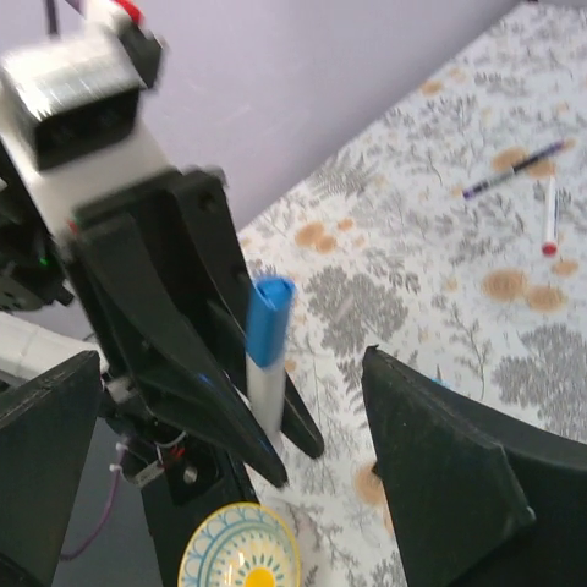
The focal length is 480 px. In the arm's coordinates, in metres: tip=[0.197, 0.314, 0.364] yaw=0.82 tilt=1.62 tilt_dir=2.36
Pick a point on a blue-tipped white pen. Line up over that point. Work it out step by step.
Blue-tipped white pen: at (273, 294)
Spot straight below the gripper: (256, 383)
Offset right in the picture ≈ 0.023 m
Offset up in the picture ≈ 0.005 m
Picture right, in the arm's axes = (cos(yaw), sin(yaw)) = (cos(0.82), sin(0.82)) = (0.682, 0.731)
Picture up, in the arm's axes = (-sin(yaw), cos(yaw)) = (-0.731, 0.682)
Move = offset right × picture right + offset up × picture up = 0.023 × (0.682, 0.731) + 0.005 × (-0.731, 0.682) = (0.012, 0.020) m
New position = tip + move = (0.197, 0.314) + (0.012, 0.020) = (0.209, 0.334) m
Distance to move = √(0.012² + 0.020²) = 0.023 m
Lined up before moving (within 0.02 m)? 0.023 ≥ 0.02, so no
